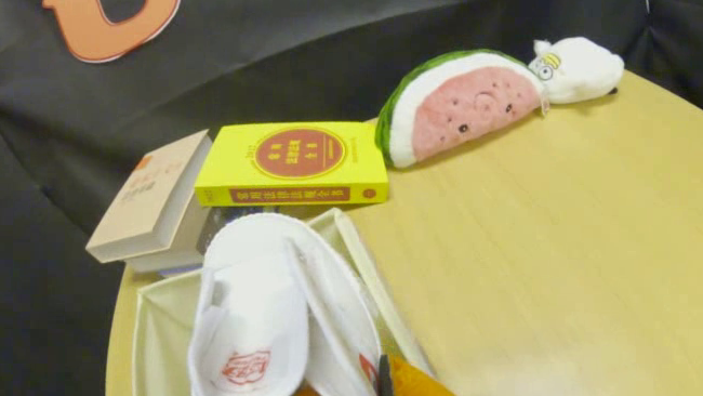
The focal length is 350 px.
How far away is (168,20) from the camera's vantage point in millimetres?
534

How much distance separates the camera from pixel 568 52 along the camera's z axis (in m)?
0.485

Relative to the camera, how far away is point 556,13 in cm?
66.7

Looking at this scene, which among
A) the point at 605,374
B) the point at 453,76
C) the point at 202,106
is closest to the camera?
the point at 605,374

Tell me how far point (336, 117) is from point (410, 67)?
0.206m

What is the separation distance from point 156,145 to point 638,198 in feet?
2.911

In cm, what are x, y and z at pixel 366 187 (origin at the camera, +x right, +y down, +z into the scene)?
(1.9, -1.6, 45.9)

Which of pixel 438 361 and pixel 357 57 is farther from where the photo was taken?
pixel 357 57

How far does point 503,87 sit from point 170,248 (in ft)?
1.785

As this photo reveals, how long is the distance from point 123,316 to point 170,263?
19.8 cm

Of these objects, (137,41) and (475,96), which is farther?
(137,41)

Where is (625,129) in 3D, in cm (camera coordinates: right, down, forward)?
(46.0, -14.0, 44.5)

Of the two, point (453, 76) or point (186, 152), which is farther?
point (186, 152)

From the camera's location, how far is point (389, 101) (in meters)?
0.498

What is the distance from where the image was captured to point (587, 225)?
1.117ft

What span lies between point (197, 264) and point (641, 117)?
793mm

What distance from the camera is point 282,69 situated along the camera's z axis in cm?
65.8

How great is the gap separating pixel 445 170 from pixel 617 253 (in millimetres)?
287

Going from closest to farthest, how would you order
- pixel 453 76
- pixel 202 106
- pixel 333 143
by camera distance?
pixel 453 76 < pixel 333 143 < pixel 202 106

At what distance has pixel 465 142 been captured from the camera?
0.507 m

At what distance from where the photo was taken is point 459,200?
0.447 m

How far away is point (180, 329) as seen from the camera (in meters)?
0.267

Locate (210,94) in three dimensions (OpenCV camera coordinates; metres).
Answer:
(-0.296, -0.244, 0.651)
